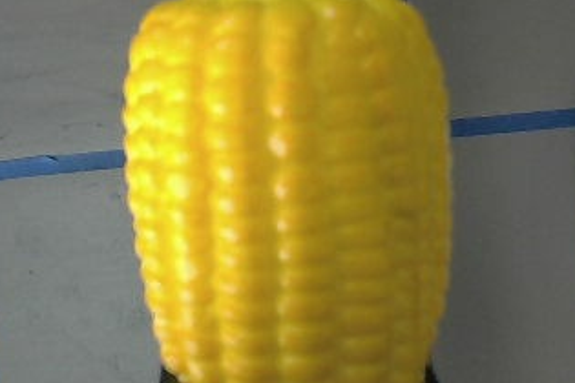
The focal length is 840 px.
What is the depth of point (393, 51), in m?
0.119
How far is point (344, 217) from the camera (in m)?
0.117
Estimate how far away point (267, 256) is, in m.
0.117
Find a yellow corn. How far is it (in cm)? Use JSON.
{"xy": [285, 115], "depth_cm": 11.5}
